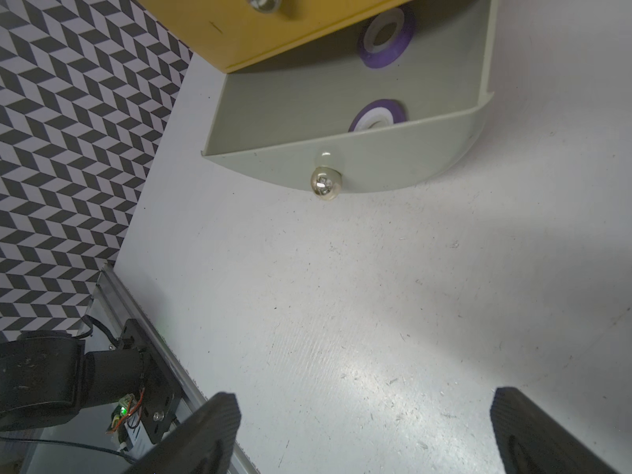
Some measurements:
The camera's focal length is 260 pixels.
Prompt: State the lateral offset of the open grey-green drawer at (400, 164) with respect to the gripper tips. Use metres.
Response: Right by 0.03 m.

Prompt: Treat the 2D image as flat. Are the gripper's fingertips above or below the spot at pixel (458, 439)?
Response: Above.

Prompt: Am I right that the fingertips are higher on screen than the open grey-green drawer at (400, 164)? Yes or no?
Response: No.

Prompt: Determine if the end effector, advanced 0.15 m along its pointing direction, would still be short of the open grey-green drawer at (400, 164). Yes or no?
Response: No.

